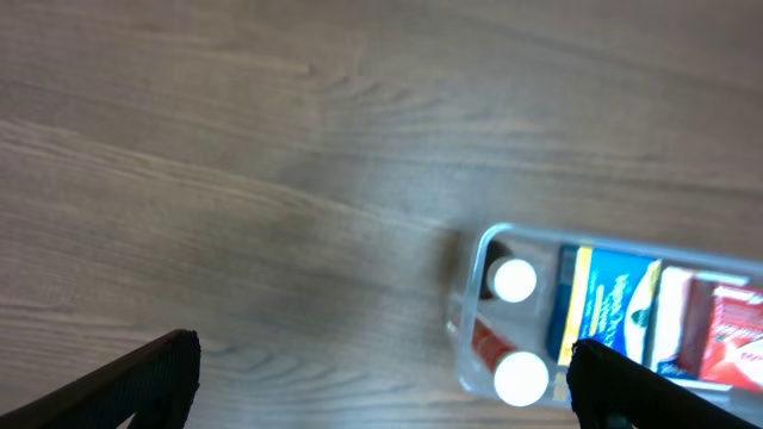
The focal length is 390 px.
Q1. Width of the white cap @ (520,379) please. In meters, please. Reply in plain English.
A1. Roughly 0.035 meters.

